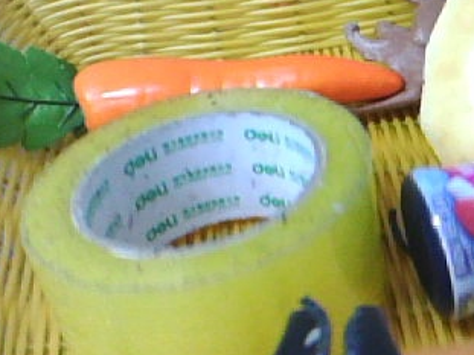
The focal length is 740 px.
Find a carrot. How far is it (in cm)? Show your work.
Location: (112, 89)
Edge pixels: (76, 96), (385, 66)
Apparent size = sqrt((385 - 76)^2 + (96 - 66)^2) = 310 px
Real size: about 13.6 cm
Depth = focal length * real size / apparent size = 740 * 13.6 / 310 = 32.5 cm
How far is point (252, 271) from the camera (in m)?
0.198
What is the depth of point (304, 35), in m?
0.398
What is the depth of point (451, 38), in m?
0.314
